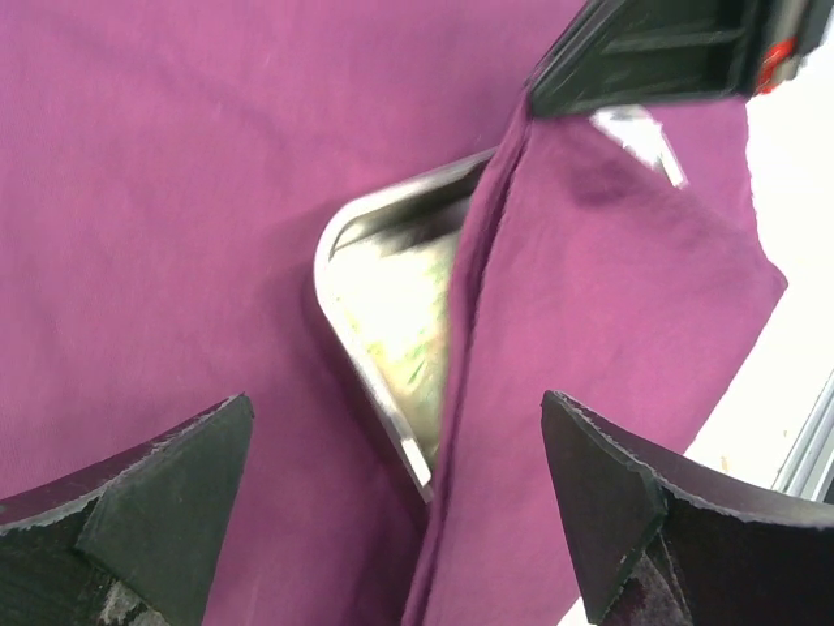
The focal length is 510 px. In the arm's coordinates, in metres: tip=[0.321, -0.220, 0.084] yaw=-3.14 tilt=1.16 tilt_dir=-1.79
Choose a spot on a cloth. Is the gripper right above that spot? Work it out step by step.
Cloth: at (186, 140)
Going straight down, the gripper lands at: (325, 417)
Gap right in the image: about -0.065 m
Gap up in the image: about 0.106 m
Image right, in the arm's axes = (cos(yaw), sin(yaw)) = (cos(-3.14), sin(-3.14)) = (-1.000, -0.002)
Image up, in the arm's axes = (-sin(yaw), cos(yaw)) = (0.002, -1.000)
Move = gap right * image right + gap up * image up = -0.065 * (-1.000, -0.002) + 0.106 * (0.002, -1.000) = (0.065, -0.106) m
Target = tip + move = (0.321, -0.220) + (0.065, -0.106) = (0.386, -0.326) m
Length of the move = sqrt(0.065^2 + (-0.106)^2) = 0.124 m
Lined up (within 0.02 m)? 0.124 >= 0.02, so no
